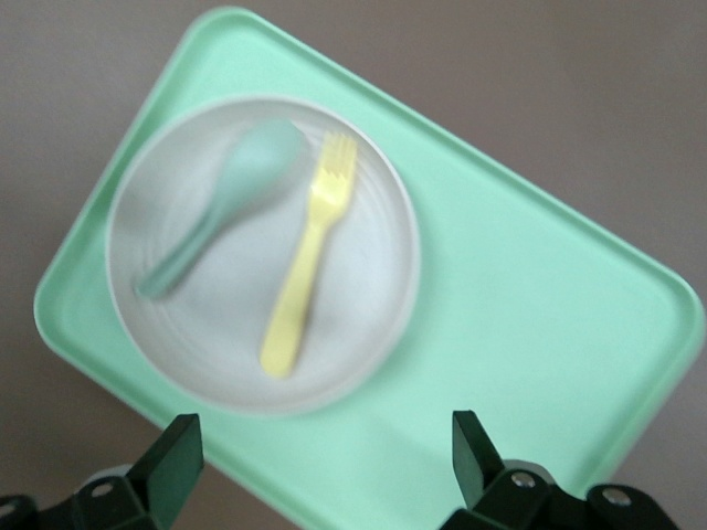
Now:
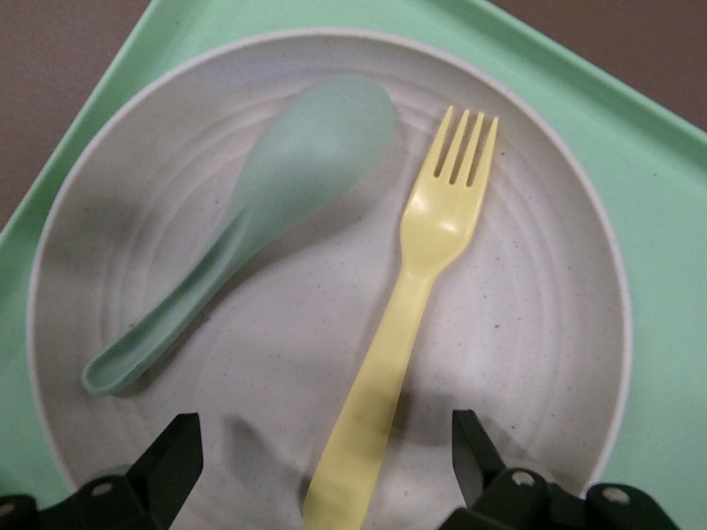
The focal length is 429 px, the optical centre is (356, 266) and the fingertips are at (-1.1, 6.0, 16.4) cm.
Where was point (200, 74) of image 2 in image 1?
[195, 121]
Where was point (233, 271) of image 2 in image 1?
[217, 229]
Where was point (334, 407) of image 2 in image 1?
[274, 302]
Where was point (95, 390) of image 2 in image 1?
[142, 296]
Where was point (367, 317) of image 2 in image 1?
[290, 251]
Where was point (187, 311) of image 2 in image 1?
[191, 251]
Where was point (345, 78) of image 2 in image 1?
[274, 120]
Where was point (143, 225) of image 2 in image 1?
[163, 203]
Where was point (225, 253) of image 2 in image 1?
[211, 218]
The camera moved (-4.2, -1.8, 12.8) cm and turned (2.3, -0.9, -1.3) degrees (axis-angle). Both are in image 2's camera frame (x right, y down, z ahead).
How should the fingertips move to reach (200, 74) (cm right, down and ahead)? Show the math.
Same point in image 1: (195, 121)
Lens distortion: small
Without the rotation = (195, 121) rotated by (-2.3, 0.9, 1.3) degrees = (208, 137)
Shift in y = 137 − 74 = 63 px
Pixels from centre = 137 − 266 = -129 px
Depth = (focal length × move down − pixels from centre × move ahead) ÷ shift = (429 × (-1.8) − (-129) × 12.8) ÷ 63 = (-772.2 − (-1651.2)) ÷ 63 = 879 ÷ 63 = 14.0 cm
Right of the camera = (x − centre x) × depth ÷ focal length = (200 − 356) × 14.0 ÷ 429 = -5.1 cm
Down from the camera = (y − centre y) × depth ÷ focal length = (74 − 266) × 14.0 ÷ 429 = -6.3 cm
From the fingertips = (right, down, depth) − fingertips = (-5.1, -6.3, 14.0) − (-1.1, 6.0, 16.4) = (-4.0, -12.3, -2.4) cm
Between the fingers? no
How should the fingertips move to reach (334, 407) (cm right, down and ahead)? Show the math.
Same point in image 1: (274, 302)
Lens distortion: small
Without the rotation = (274, 302) rotated by (-2.3, 0.9, 1.3) degrees = (280, 317)
Shift in y = 317 − 407 = -90 px
Pixels from centre = 317 − 266 = 51 px
Depth = (focal length × move down − pixels from centre × move ahead) ÷ shift = (429 × (-1.8) − 51 × 12.8) ÷ (-90) = (-772.2 − 652.8) ÷ (-90) = -1425 ÷ (-90) = 15.8 cm
Right of the camera = (x − centre x) × depth ÷ focal length = (334 − 356) × 15.8 ÷ 429 = -0.8 cm
Down from the camera = (y − centre y) × depth ÷ focal length = (407 − 266) × 15.8 ÷ 429 = 5.2 cm
From the fingertips = (right, down, depth) − fingertips = (-0.8, 5.2, 15.8) − (-1.1, 6.0, 16.4) = (0.3, -0.8, -0.6) cm
Between the fingers? yes
